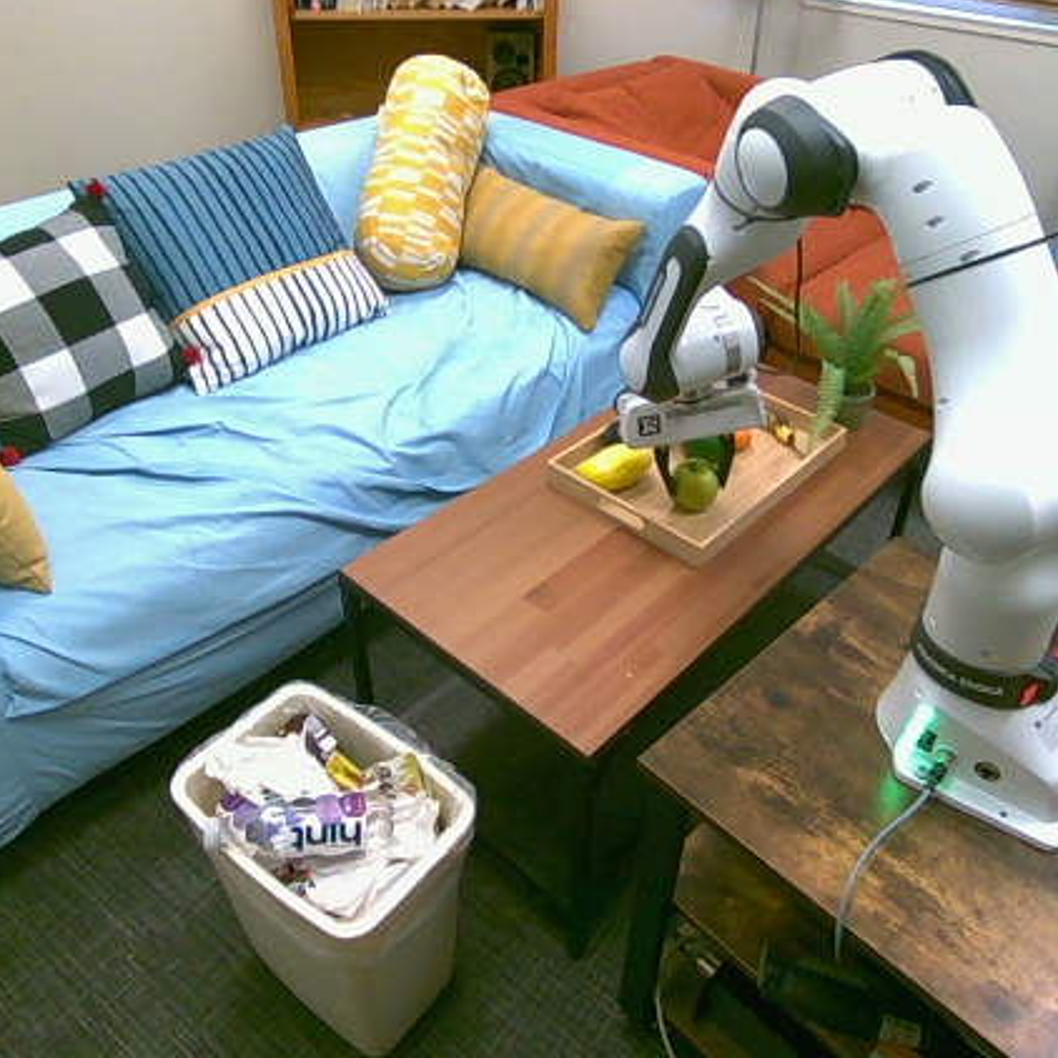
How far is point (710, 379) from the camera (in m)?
1.209
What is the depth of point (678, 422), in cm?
137.3
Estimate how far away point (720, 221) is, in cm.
104.1
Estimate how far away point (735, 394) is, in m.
1.355
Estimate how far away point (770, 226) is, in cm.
101.8
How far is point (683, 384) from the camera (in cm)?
118.8
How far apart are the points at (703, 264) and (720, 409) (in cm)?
35.1
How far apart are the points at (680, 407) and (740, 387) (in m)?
0.085
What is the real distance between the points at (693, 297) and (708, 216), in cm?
8.6
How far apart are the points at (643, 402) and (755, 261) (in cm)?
33.6
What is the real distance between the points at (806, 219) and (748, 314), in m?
0.204
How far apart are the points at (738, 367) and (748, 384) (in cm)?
12.7
